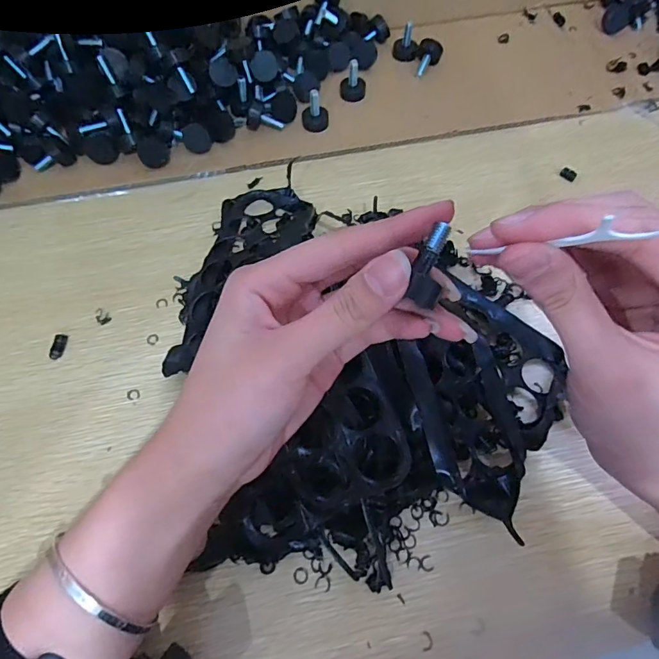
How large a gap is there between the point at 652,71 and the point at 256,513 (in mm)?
564

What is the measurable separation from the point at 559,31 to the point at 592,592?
0.550 meters

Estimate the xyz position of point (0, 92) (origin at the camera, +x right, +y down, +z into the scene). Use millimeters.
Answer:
(-282, -203, 401)

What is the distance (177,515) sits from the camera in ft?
0.618

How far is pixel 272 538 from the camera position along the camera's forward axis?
0.253 meters

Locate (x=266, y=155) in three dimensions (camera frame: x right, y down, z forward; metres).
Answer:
(-0.057, -0.157, 0.422)

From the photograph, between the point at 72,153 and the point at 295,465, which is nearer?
the point at 295,465

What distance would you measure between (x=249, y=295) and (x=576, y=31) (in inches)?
21.45

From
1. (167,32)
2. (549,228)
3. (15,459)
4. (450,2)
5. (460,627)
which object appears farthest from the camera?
(450,2)

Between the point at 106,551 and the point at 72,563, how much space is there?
14mm

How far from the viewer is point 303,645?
0.817ft

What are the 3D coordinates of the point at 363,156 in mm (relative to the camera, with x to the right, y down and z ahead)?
(31, -157, 424)

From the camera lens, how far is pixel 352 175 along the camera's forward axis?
16.22 inches

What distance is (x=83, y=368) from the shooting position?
0.325 metres

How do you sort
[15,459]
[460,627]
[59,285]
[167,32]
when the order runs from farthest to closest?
[167,32] → [59,285] → [15,459] → [460,627]

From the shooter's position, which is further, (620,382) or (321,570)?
(321,570)

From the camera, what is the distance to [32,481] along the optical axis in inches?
11.37

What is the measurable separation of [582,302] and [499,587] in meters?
0.181

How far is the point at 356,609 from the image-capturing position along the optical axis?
25.7 centimetres

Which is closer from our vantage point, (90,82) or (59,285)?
(59,285)

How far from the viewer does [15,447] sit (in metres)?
0.300

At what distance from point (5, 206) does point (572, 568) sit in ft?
1.612

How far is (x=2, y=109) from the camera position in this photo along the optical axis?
1.307 ft
